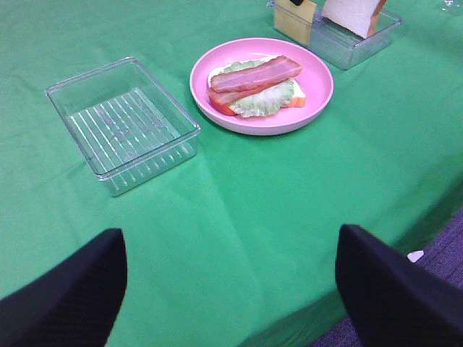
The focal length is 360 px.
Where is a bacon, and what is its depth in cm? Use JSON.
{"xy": [262, 76], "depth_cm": 52.6}
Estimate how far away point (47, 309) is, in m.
0.072
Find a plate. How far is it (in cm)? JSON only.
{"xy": [314, 79], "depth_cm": 55.2}
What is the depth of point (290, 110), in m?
0.519
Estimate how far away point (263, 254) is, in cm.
38.1
